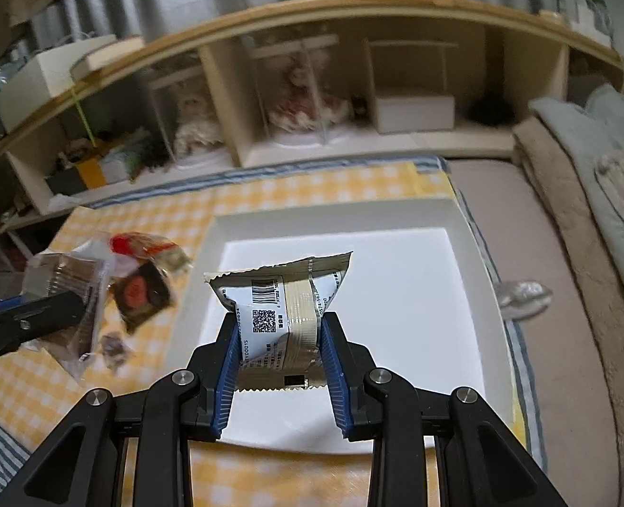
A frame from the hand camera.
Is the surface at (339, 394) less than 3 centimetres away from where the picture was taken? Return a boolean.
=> False
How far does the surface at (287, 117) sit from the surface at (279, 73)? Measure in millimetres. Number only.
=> 103
